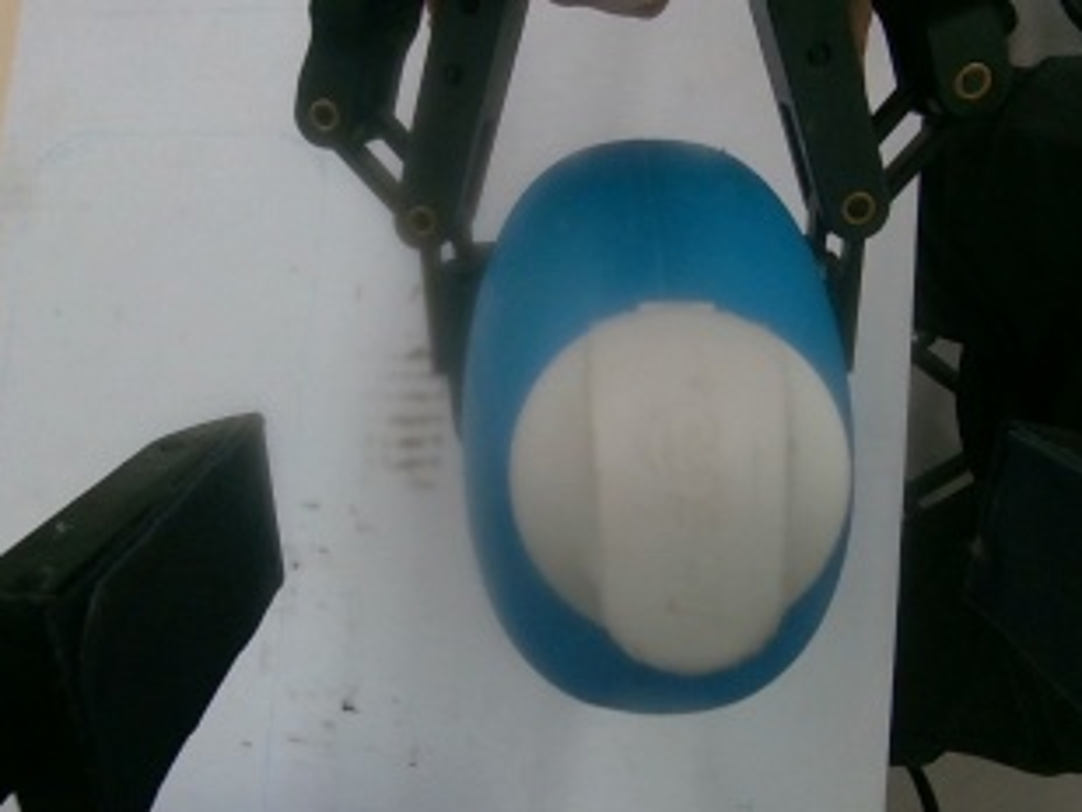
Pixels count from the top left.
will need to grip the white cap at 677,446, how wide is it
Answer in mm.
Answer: approx. 34 mm
